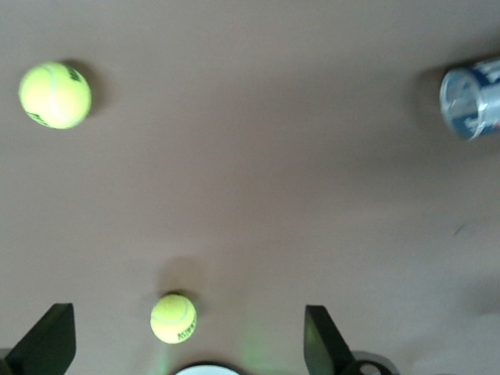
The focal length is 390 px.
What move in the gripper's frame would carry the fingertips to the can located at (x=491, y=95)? Right: 28.7 cm, then up: 12.7 cm, then forward: 23.4 cm.
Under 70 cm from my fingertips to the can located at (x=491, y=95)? Yep.
